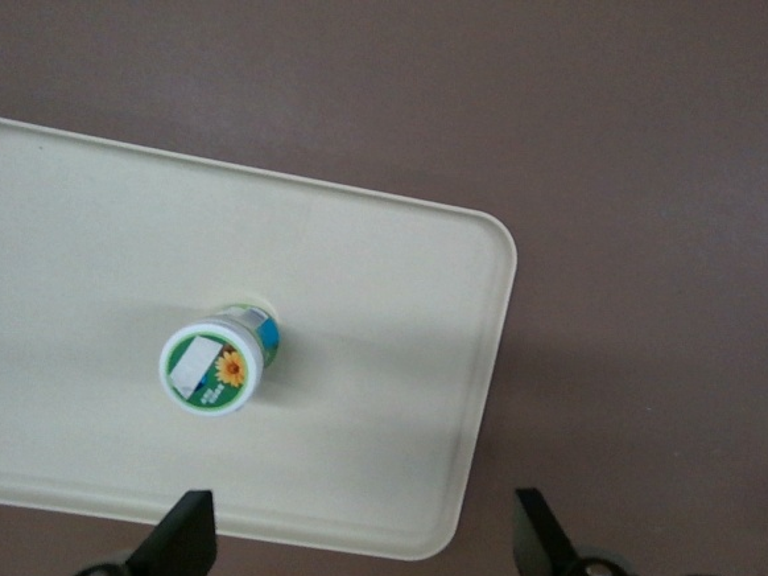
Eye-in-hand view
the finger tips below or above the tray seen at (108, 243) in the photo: below
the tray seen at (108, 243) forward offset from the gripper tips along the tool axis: 0.205 m
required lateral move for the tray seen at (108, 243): left
